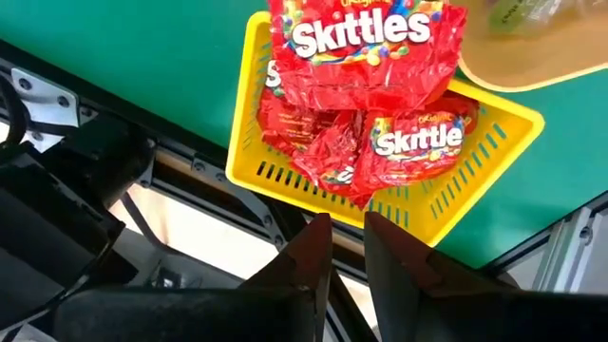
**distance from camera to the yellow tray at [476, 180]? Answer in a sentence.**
It's roughly 17.9 cm from the lens.

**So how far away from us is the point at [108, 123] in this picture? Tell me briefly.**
22.7 cm, roughly.

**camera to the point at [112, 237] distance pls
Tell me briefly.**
Depth: 19.0 cm.

